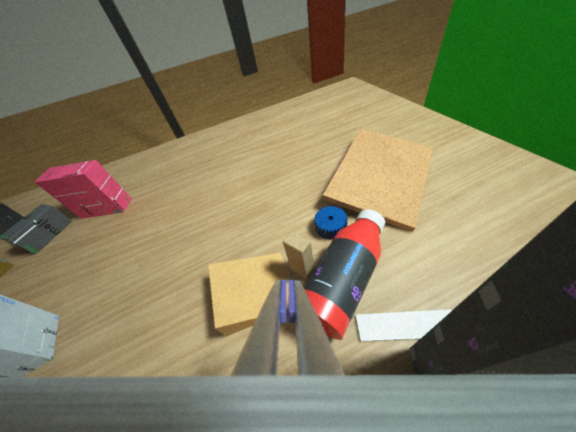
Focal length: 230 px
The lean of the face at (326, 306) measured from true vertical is 76°.
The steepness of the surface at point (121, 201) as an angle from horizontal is 90°.
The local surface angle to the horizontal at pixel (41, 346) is 90°.
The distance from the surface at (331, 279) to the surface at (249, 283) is 4 inches.
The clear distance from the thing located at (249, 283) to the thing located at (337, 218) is 2 inches.
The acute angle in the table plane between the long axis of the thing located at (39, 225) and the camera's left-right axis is 74°.
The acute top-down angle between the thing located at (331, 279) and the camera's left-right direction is 56°.
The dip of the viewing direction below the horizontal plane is 48°.
